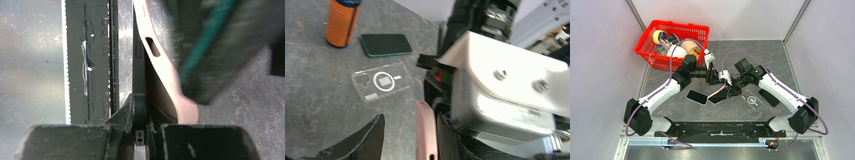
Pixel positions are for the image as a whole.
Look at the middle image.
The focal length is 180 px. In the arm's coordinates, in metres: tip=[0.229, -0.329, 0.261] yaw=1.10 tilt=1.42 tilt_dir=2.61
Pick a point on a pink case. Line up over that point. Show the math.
Pink case: pixel (425, 132)
Going straight down, the gripper lands at: (410, 117)
Offset right in the picture ≈ 0.025 m
Offset up in the picture ≈ -0.003 m
Picture right, in the arm's axes = (cos(yaw), sin(yaw)) = (cos(1.10), sin(1.10)) = (0.454, 0.891)
Picture up, in the arm's axes = (-sin(yaw), cos(yaw)) = (-0.891, 0.454)
Move = offset right × picture right + offset up × picture up = 0.025 × (0.454, 0.891) + (-0.003) × (-0.891, 0.454) = (0.014, 0.021) m
Target = tip + move = (0.229, -0.329) + (0.014, 0.021) = (0.243, -0.308) m
Distance to move = √(0.014² + 0.021²) = 0.025 m
Lined up to begin with (within 0.02 m)? 0.025 ≥ 0.02, so no
